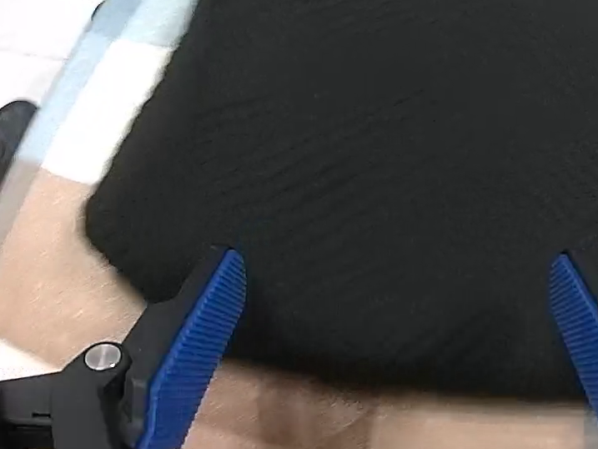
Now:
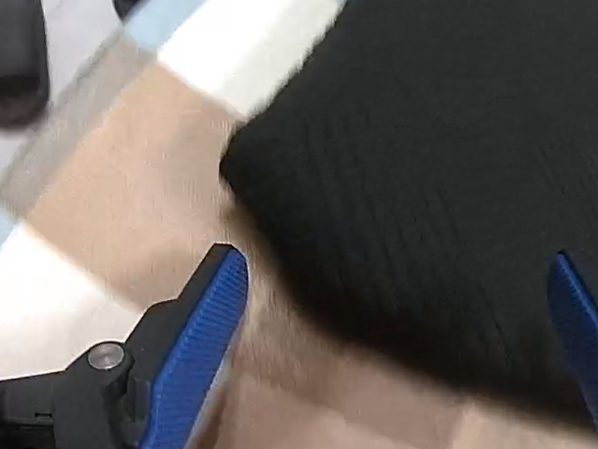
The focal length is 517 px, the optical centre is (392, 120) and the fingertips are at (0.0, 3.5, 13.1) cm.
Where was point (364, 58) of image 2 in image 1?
[207, 99]
